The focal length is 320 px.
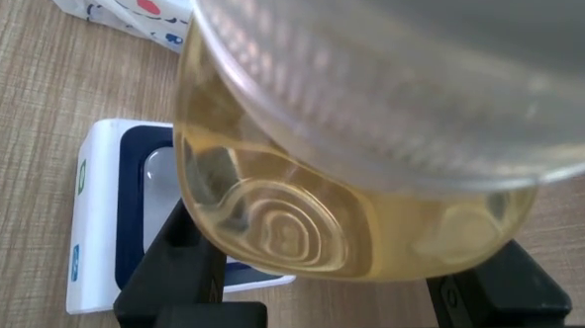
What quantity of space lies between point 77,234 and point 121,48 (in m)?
0.14

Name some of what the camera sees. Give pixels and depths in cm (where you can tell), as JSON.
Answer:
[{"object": "scanner", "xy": [114, 223], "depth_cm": 14.8}, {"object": "bottle", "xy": [368, 156]}]

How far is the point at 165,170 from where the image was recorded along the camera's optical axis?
16.9 centimetres

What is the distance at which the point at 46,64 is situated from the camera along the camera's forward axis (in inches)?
8.05

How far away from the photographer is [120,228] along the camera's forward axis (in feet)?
0.49

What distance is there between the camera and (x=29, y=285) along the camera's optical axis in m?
0.17

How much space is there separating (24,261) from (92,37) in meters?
0.15

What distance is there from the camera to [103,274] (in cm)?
14.0

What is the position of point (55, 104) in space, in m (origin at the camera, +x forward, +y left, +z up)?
(0.201, 0.149, 0.038)

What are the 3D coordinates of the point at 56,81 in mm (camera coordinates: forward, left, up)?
(205, 152, 53)

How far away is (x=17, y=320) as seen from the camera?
0.16 meters

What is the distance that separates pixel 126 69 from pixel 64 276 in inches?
5.70

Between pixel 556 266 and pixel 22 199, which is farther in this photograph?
pixel 556 266

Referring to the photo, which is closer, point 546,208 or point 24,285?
point 24,285

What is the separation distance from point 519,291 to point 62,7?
0.29 m

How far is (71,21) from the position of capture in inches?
8.79

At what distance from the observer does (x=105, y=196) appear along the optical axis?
0.496 ft

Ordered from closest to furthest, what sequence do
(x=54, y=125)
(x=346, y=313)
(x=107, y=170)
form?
(x=107, y=170)
(x=54, y=125)
(x=346, y=313)
